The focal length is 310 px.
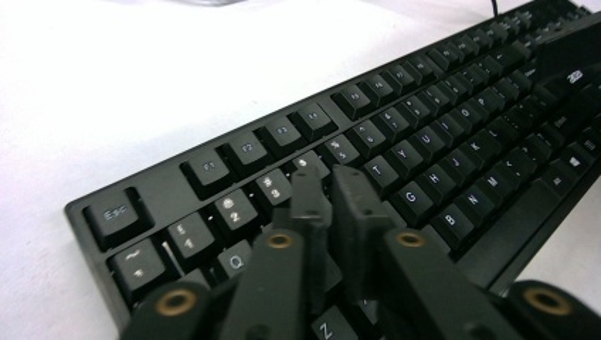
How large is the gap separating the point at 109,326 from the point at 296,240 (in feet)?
0.298

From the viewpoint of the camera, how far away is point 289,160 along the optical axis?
0.139m

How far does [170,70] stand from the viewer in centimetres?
18.0

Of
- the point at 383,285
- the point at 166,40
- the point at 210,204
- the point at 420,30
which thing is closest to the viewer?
the point at 383,285

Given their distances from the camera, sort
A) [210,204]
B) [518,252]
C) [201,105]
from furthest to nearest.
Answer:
[201,105], [518,252], [210,204]

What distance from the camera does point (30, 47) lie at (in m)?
0.169

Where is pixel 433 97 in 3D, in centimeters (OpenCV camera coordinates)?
(7.7, -4.3, 17.9)

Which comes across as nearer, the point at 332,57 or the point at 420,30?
the point at 332,57

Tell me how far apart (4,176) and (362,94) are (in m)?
0.170

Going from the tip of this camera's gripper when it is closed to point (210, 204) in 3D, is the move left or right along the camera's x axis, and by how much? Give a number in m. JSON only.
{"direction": "left", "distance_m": 0.046}

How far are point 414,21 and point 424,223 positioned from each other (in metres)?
0.194

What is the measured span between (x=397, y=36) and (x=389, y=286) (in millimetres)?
226

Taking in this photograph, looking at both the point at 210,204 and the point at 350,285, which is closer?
the point at 350,285

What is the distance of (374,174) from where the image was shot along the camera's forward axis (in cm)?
14.3

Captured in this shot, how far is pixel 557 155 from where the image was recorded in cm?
18.3

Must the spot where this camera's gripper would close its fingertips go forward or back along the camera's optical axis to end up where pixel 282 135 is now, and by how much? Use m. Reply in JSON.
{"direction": "forward", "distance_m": 0.029}

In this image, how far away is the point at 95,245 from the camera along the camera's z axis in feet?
0.357

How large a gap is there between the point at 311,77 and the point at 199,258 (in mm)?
135

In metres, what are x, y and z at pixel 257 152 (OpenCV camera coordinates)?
(-0.019, -0.008, 0.135)

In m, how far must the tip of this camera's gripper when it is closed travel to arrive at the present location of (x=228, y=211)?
0.039

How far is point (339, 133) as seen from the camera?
15.4cm

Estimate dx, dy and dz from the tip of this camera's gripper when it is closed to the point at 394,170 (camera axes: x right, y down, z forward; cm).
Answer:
(3.7, -0.7, 3.8)

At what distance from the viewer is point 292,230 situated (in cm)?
7.7

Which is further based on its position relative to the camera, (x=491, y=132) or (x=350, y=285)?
(x=491, y=132)

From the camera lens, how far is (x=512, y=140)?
0.580 feet

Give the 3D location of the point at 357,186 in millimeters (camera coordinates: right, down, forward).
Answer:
(17, 5, 92)

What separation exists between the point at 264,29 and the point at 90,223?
16.6 cm
